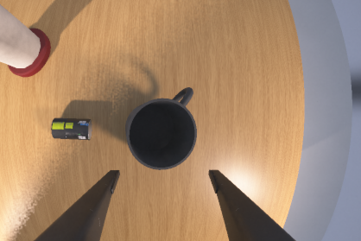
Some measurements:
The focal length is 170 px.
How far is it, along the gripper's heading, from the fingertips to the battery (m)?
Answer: 0.113 metres
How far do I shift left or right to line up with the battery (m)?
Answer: 0.136 metres left
